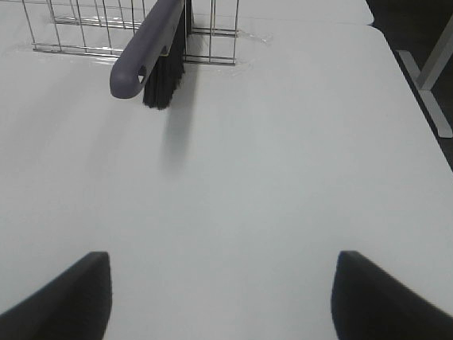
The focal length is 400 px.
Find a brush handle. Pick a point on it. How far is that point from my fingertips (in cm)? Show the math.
Where the fingertips would meet: at (223, 280), depth ≈ 12.0 cm
Brush handle: at (131, 71), depth ≈ 35.2 cm
Ahead = object depth − fingertip depth = 35.2 − 12.0 = 23.2 cm
Right of the fingertips ≈ -8.1 cm
Down from the fingertips ≈ -12.5 cm
Total distance = √(ahead² + right² + down²) = √(23.2² + (-8.1)² + (-12.5)²) = 27.6 cm
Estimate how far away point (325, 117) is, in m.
0.540
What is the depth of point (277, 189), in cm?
45.1
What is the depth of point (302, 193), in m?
0.450
